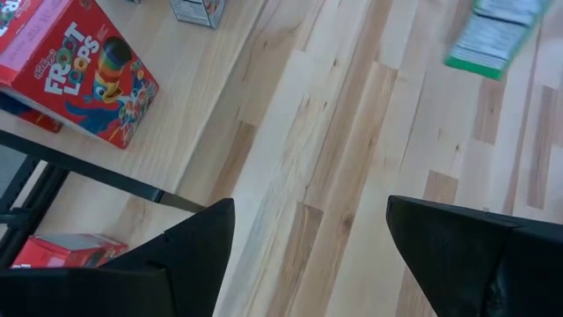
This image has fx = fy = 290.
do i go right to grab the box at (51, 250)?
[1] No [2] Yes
[1] No
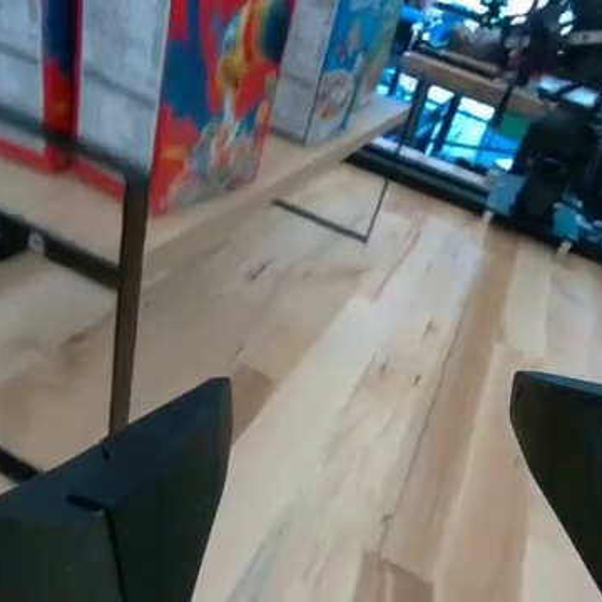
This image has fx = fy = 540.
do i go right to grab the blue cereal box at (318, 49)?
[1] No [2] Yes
[1] No
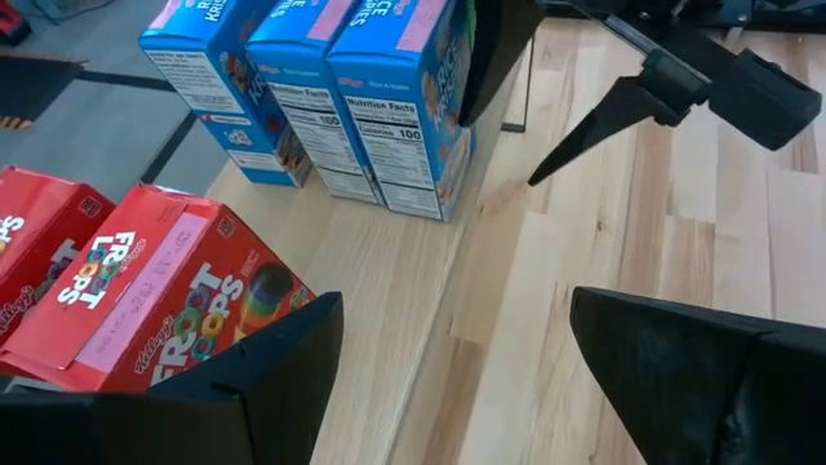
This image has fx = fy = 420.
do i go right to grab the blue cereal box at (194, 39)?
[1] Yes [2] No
[2] No
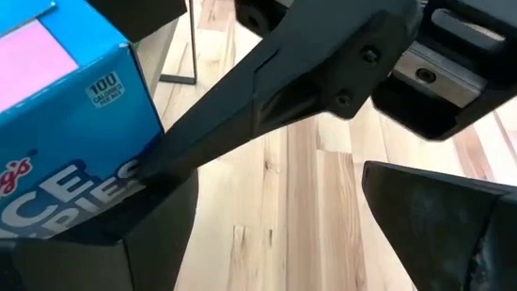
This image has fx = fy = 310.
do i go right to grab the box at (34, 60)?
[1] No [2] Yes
[1] No
